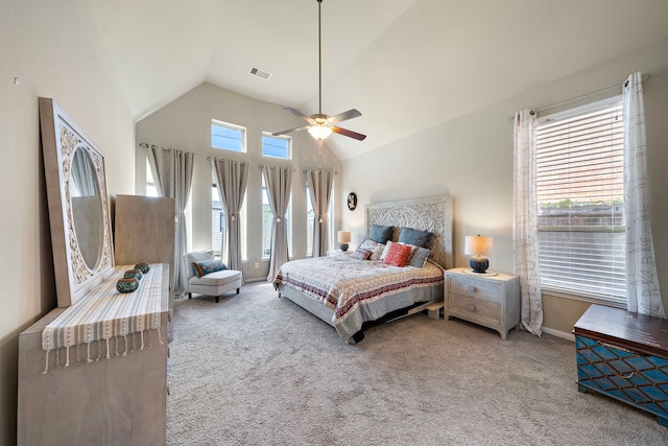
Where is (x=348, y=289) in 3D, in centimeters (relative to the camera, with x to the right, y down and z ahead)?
(15, 73, 274)

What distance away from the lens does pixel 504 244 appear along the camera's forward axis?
324cm

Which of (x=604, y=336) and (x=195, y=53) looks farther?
(x=195, y=53)

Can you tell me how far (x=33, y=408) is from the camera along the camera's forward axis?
981mm

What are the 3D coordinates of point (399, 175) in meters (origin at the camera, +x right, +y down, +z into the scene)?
(1.24, -0.89, 4.73)

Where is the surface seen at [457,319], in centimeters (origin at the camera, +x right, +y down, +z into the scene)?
(164, 127, 330)

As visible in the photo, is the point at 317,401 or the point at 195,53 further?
the point at 195,53

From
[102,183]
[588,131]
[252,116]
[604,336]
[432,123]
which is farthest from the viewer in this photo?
[252,116]

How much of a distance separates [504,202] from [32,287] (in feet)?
13.7

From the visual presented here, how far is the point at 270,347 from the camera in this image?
258 centimetres

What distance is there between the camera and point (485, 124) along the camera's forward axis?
340 cm

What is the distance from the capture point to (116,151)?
2727mm

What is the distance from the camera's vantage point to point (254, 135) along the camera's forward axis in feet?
17.0

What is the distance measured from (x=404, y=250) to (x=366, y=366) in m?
1.93

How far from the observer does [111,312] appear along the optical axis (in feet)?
3.86

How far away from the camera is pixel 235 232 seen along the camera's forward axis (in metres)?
4.86

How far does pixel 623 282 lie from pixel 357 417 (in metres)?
2.83

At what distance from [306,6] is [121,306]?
11.2 feet

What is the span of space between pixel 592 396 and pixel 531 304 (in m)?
1.14

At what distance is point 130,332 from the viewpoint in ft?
3.65

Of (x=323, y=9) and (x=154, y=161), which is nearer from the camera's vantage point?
(x=323, y=9)

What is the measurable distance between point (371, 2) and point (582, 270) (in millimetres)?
3741

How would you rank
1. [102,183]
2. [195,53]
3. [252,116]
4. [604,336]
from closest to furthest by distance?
1. [604,336]
2. [102,183]
3. [195,53]
4. [252,116]
